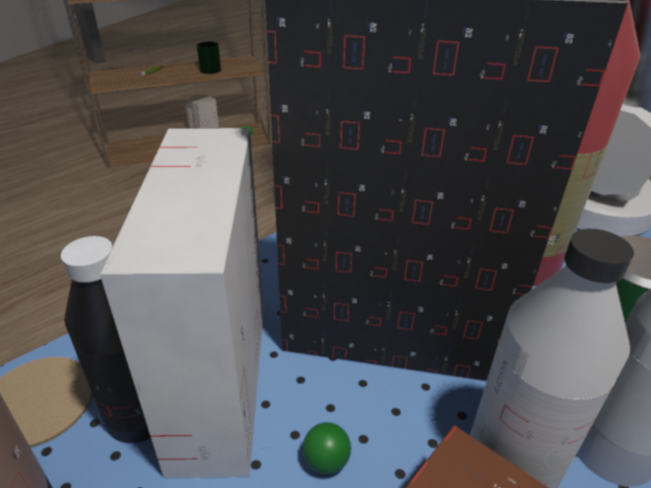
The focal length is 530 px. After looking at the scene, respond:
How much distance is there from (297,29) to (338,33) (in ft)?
0.08

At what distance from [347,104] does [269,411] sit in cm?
25.3

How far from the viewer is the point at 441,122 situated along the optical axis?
1.088ft

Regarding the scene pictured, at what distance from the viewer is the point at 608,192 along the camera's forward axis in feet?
2.01

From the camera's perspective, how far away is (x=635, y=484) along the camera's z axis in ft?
1.28

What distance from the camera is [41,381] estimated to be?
17.69 inches

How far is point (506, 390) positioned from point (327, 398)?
166mm

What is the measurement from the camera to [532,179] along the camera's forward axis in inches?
13.55

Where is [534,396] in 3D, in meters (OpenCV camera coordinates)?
(0.121, 0.088, 0.311)

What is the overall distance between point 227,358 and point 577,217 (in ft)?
1.25

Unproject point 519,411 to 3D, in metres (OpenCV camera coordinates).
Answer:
(0.117, 0.102, 0.325)

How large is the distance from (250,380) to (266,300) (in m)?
0.15

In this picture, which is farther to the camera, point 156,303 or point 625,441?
point 625,441

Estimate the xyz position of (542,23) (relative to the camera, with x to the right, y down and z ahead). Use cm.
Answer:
(11.7, -11.9, 28.9)

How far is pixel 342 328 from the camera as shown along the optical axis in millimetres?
455

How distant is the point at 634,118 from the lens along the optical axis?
0.56 meters

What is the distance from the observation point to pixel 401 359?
18.34 inches

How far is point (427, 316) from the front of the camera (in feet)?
1.41

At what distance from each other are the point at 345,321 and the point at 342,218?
4.10 inches
